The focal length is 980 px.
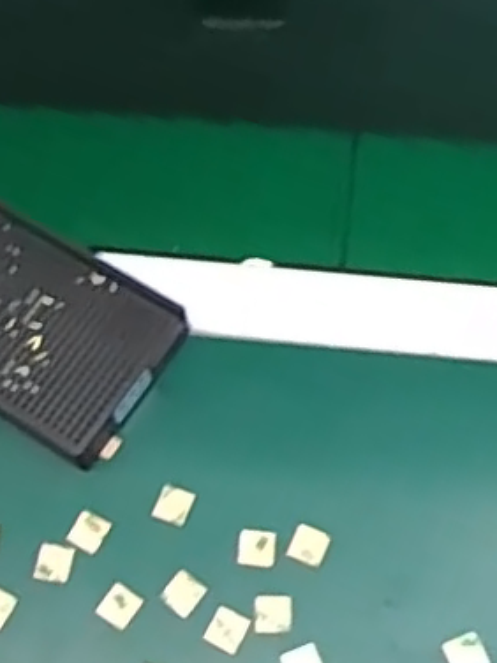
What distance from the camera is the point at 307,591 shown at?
441 mm

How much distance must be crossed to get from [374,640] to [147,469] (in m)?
0.130

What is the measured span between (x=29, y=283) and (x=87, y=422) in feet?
0.275

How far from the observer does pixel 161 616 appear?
0.437 meters

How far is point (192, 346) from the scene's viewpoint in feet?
1.615

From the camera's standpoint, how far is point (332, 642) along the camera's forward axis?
431mm

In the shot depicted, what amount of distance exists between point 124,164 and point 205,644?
1.318 ft

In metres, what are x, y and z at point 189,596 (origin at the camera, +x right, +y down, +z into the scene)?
(-0.027, 0.119, 0.440)

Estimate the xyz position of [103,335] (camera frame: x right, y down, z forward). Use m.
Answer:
(-0.071, 0.002, 0.476)

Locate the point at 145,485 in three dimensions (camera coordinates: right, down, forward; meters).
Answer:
(-0.049, 0.073, 0.463)

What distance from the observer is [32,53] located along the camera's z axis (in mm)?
1124

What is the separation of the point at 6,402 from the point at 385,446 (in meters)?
0.181

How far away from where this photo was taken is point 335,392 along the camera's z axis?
0.471 metres

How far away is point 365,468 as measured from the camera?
45.9 cm

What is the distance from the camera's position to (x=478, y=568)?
0.442m

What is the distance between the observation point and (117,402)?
1.521 ft
